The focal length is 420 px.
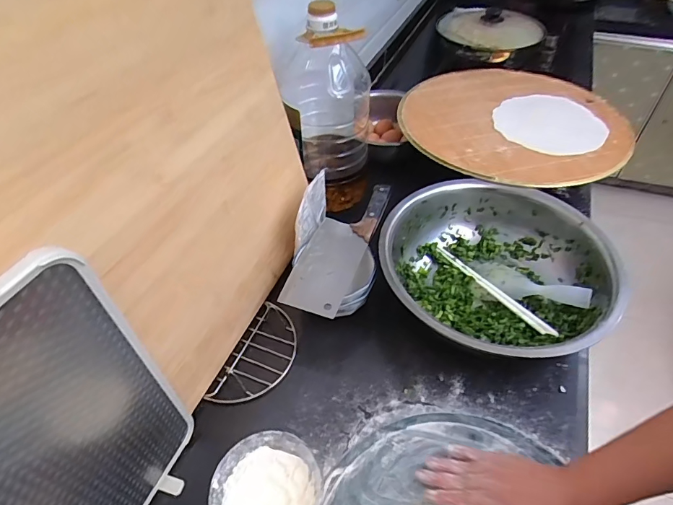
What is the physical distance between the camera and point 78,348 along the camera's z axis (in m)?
0.331

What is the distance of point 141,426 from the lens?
1.454 feet

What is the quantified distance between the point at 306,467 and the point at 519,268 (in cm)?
48.7

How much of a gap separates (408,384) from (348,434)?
0.109 meters

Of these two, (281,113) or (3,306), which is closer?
(3,306)

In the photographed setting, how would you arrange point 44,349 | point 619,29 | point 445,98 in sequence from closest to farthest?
point 44,349, point 445,98, point 619,29

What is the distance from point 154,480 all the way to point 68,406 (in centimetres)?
21.6

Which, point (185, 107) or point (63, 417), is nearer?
point (63, 417)

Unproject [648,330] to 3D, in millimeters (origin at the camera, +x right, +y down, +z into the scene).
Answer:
(1138, 283, 1531)

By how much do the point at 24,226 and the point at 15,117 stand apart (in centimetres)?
8.6

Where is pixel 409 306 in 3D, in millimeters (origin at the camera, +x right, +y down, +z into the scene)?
(98, 72, 561)

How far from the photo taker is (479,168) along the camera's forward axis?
756mm

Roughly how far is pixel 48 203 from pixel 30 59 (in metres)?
0.115

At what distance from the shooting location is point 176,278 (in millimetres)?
510

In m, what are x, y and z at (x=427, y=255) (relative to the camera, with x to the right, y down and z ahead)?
(0.163, 0.005, 0.749)

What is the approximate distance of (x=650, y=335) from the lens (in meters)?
1.526

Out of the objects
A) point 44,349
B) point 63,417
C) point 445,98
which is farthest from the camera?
point 445,98

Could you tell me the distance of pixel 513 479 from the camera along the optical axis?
1.501ft

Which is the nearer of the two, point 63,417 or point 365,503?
point 63,417

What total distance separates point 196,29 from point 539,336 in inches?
23.64

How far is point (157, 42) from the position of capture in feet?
1.455

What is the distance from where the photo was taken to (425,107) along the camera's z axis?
0.908 meters

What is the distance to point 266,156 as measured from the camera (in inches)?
25.30
